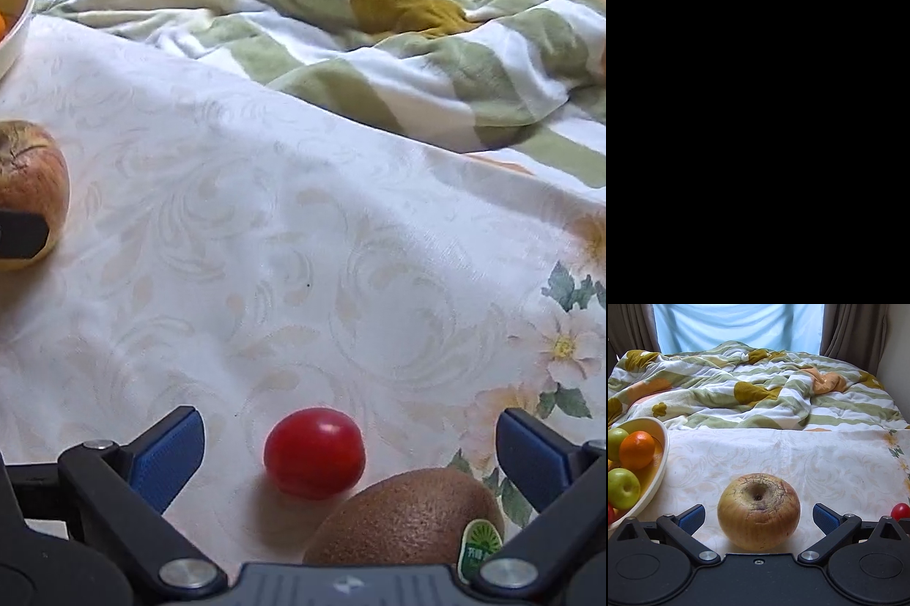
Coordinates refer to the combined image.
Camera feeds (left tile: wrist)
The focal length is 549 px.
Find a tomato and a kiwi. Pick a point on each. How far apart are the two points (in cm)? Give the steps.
Tomato: at (314, 453), depth ≈ 16.0 cm
Kiwi: at (406, 521), depth ≈ 13.7 cm
Offset in the image plane ≈ 2.9 cm
Depth offset = 16.0 - 13.7 = 2.3 cm
Distance = √(offset in the image plane² + depth offset²) = √(2.9² + 2.3²) = 3.7 cm
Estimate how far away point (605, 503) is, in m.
0.07
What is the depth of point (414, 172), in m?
0.26
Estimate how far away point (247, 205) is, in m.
0.23
